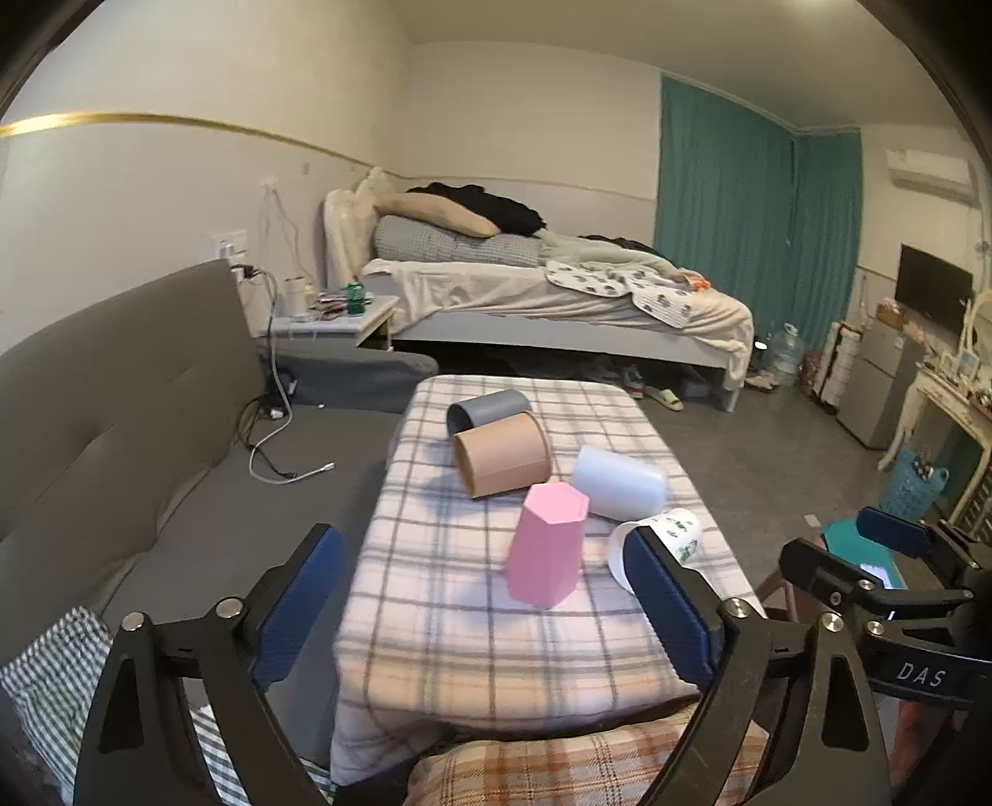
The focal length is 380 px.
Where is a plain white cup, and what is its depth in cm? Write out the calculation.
Pixel: (620, 484)
Endpoints: (610, 520), (627, 456)
Span in pixels = sqrt((627 - 610)**2 + (520 - 456)**2) = 66 px
Real span ~ 7.0 cm
Depth = focal length * real span / span in pixels = 380 * 7.0 / 66 = 40.3 cm
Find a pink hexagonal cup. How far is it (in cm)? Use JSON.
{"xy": [546, 549], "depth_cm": 27.6}
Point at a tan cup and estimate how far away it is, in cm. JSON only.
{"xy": [503, 456], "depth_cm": 39.6}
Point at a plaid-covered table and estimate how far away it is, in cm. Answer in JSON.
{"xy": [472, 627], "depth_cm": 28.3}
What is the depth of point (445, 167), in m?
2.630
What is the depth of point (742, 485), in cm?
126.9
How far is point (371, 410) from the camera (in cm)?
100.7
